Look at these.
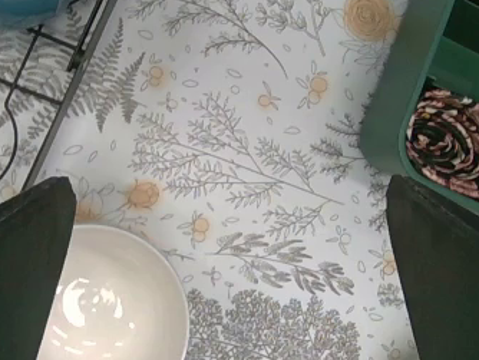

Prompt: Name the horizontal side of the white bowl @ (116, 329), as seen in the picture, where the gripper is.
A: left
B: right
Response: B: right

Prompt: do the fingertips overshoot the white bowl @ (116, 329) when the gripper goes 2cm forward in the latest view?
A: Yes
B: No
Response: B: No

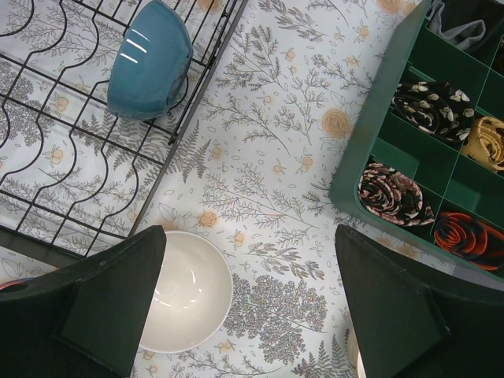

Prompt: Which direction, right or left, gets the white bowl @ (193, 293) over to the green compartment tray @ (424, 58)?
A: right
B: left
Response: A: right

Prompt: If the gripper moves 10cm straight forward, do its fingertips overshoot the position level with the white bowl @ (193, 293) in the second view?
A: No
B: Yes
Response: B: Yes

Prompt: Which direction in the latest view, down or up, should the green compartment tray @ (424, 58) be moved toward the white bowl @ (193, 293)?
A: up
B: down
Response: B: down

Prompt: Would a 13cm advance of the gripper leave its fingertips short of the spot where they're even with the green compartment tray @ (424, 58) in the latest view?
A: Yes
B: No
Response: A: Yes

